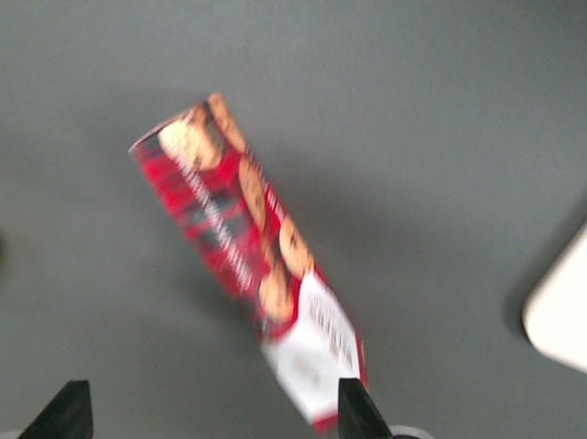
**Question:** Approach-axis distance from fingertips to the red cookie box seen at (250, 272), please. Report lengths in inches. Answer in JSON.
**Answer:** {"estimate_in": 3.5}

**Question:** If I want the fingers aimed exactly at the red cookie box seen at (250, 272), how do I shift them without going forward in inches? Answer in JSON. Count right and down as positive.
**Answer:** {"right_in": 0.7, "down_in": -0.9}

